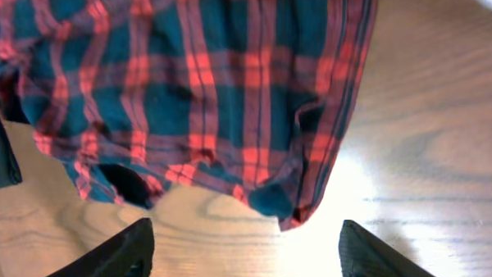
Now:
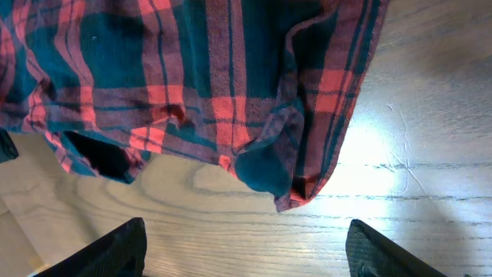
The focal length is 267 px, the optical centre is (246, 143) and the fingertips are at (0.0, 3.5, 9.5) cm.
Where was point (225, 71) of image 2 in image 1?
[254, 132]
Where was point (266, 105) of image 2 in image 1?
[282, 156]
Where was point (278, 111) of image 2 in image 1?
[290, 161]
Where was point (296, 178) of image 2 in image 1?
[296, 206]
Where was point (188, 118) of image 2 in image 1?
[217, 160]
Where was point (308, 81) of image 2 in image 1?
[306, 140]
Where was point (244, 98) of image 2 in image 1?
[267, 151]
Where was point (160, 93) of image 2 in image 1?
[198, 140]
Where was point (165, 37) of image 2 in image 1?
[207, 102]
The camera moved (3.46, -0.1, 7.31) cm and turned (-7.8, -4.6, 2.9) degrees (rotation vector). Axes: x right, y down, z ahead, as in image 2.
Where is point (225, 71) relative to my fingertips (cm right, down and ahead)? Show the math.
Match in image 1: (254, 132)
Lens distortion: small
Without the rotation = (254, 132) rotated by (7.8, 4.6, -2.9) degrees = (274, 94)
Parallax in x = 274 - 225 = 49 px
Pixels from centre = 274 - 246 = 28 px
Depth = (focal length * move right - pixels from centre * move ahead) / parallax = (267 * 3.46 - 28 * 7.31) / 49 = (923.82 - 204.68) / 49 = 719.14 / 49 = 14.7 cm
Right of the camera = (x - centre x) * depth / focal length = (225 - 246) * 14.7 / 267 = -1.2 cm
Down from the camera = (y - centre y) * depth / focal length = (71 - 143) * 14.7 / 267 = -4.0 cm
Offset = (right, down, depth) - fingertips = (-1.2, -4.0, 14.7) - (0.0, 3.5, 9.5) = (-1.2, -7.5, 5.2) cm
Would closing now pinch that exact spot? no
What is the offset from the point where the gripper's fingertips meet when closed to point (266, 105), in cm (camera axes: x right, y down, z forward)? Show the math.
Match in image 1: (282, 156)
Lens distortion: small
Without the rotation = (282, 156) rotated by (7.8, 4.6, -2.9) degrees = (304, 117)
Parallax in x = 304 - 266 = 38 px
Pixels from centre = 304 - 246 = 58 px
Depth = (focal length * move right - pixels from centre * move ahead) / parallax = (267 * 3.46 - 58 * 7.31) / 38 = (923.82 - 423.98) / 38 = 499.84 / 38 = 13.2 cm
Right of the camera = (x - centre x) * depth / focal length = (266 - 246) * 13.2 / 267 = 1.0 cm
Down from the camera = (y - centre y) * depth / focal length = (105 - 143) * 13.2 / 267 = -1.9 cm
Offset = (right, down, depth) - fingertips = (1.0, -1.9, 13.2) - (0.0, 3.5, 9.5) = (1.0, -5.4, 3.7) cm
Would closing now pinch that exact spot? no
